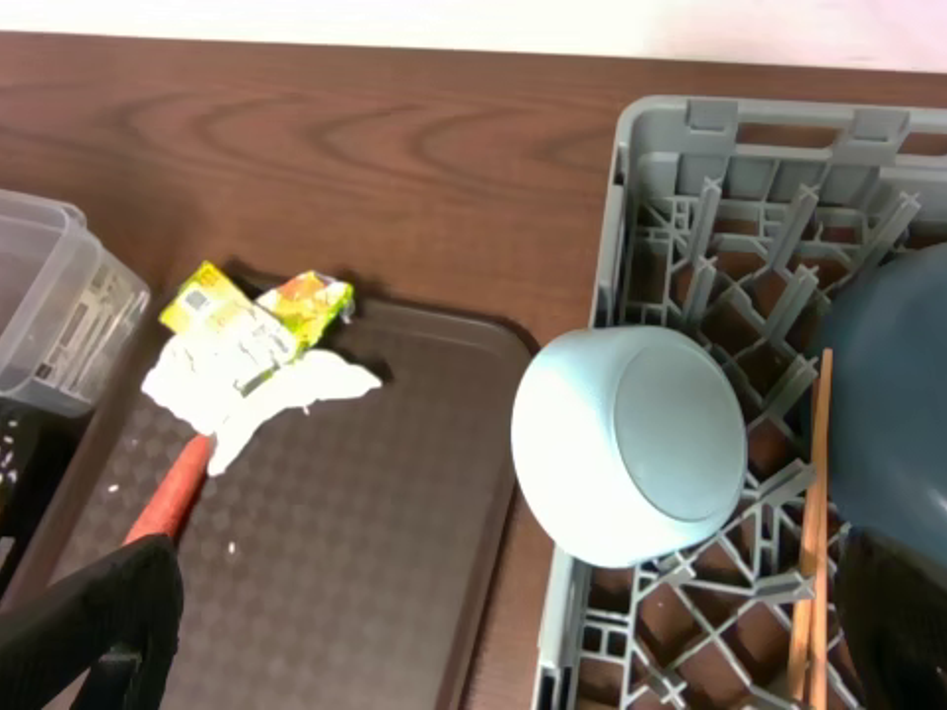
Tell the distance of the fingers tips to the white bowl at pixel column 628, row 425. No need to be exact.
7 inches.
